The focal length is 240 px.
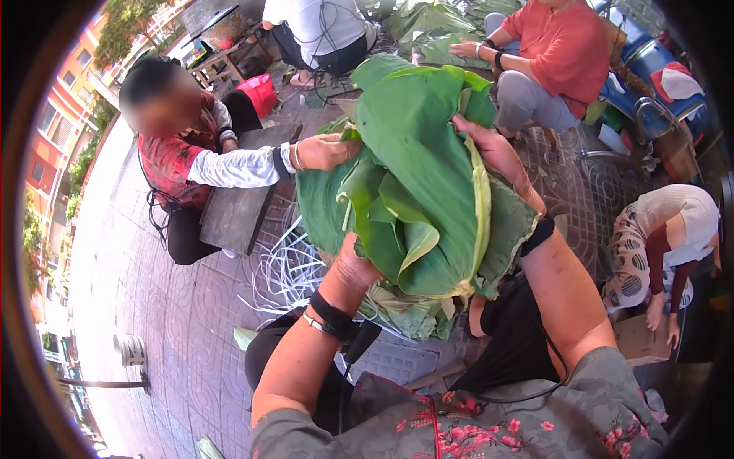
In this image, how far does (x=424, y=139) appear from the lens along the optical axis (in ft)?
0.714

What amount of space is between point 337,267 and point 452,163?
0.632 feet

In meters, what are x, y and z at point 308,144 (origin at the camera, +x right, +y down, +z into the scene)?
(-0.137, -0.169, 0.419)

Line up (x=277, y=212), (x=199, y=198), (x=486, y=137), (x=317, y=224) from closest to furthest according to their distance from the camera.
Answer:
(x=486, y=137) < (x=317, y=224) < (x=199, y=198) < (x=277, y=212)

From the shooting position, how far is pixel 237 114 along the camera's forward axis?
707 millimetres

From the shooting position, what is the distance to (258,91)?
1079 millimetres

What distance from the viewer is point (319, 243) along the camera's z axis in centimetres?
48.8

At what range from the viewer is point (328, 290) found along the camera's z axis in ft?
0.981

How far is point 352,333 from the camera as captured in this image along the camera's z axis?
0.307 metres

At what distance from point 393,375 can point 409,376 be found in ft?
0.191

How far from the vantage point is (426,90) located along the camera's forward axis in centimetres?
21.3

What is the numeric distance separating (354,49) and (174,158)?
0.959 meters

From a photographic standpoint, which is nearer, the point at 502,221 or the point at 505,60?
the point at 502,221

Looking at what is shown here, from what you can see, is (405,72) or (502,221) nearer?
(502,221)

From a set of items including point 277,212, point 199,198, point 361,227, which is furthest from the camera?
point 277,212

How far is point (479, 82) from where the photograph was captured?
221mm

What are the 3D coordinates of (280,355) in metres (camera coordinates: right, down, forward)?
(-0.132, 0.167, 0.264)

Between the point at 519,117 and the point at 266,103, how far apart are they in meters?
1.362

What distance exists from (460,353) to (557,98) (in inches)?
38.21

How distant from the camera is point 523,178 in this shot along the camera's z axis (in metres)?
0.227

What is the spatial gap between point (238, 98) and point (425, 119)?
0.907m

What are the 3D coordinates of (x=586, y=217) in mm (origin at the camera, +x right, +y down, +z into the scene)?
(977, -66, 781)

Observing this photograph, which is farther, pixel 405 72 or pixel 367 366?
pixel 367 366
